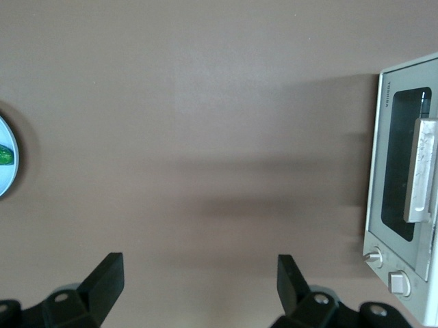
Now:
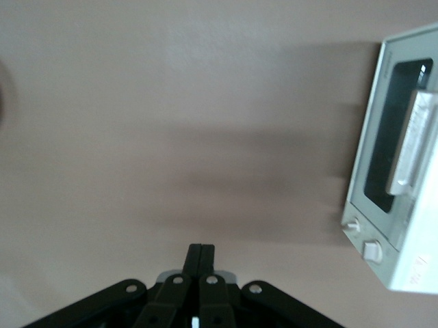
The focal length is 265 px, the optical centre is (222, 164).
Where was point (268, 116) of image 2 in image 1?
[277, 151]
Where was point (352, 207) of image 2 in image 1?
[372, 236]
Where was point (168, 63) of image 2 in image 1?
[177, 109]
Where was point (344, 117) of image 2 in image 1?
[352, 146]
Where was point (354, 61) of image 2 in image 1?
[355, 92]
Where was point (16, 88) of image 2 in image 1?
[39, 142]
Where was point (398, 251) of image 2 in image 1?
[427, 282]
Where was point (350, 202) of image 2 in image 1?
[369, 231]
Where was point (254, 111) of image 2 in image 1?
[263, 146]
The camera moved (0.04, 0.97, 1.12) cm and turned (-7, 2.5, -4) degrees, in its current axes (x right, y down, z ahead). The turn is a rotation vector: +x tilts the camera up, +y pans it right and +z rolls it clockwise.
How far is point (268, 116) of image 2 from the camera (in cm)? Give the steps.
Match in image 1: (277, 151)
Lens distortion: small
With the camera's turn undone = (277, 151) rotated by (7, -2.5, 4) degrees = (268, 122)
Shift in y = 122 - 116 = 6 px, too small to triangulate
Depth: about 50.7 cm
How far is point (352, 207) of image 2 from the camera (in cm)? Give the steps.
Match in image 1: (372, 236)
Lens distortion: small
With the camera's turn undone = (372, 236) rotated by (7, -2.5, 4) degrees = (349, 210)
Shift in x = 349 - 352 = -3 px, too small to triangulate
Depth: about 49.9 cm
